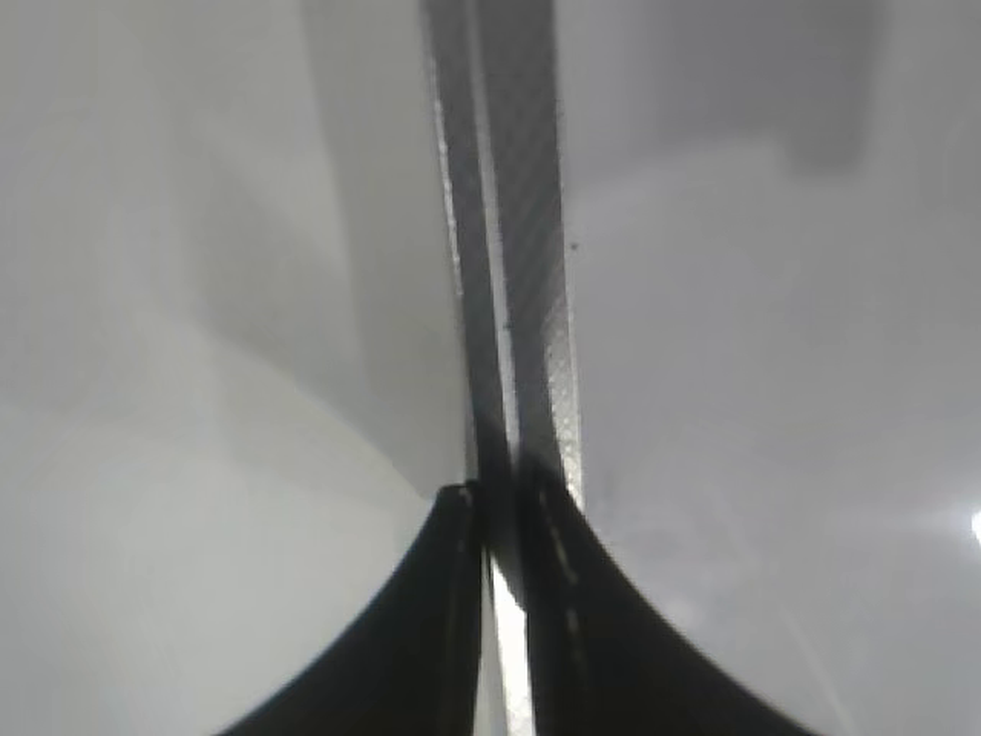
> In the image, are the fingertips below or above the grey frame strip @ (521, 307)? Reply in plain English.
The fingertips appear below the grey frame strip @ (521, 307) in the image.
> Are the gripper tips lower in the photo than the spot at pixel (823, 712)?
No.
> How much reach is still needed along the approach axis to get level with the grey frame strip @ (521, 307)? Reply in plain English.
Still 0.019 m.
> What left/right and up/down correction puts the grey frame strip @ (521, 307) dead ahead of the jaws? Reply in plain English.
Needs 0.002 m right and 0.037 m up to point at the grey frame strip @ (521, 307).
